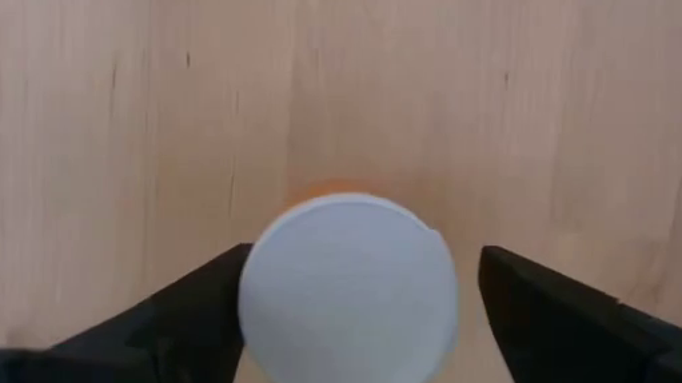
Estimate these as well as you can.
What's the camera depth reading for the point at 375,31?
=> 5.7 inches
Report the depth value at the point at 124,63.
=> 5.5 inches
Between the point at 459,122 and the point at 375,31, how far is it?
=> 1.7 inches
camera to the point at 459,122 distance pls
=> 6.0 inches
From the camera's point of view, is the point at 618,226 more than 2.8 inches away? (yes/no)
=> yes
Estimate the true distance between the point at 618,226 and the point at 175,296.
=> 6.2 inches
Give me the range from the camera to the point at 119,227.
=> 5.7 inches
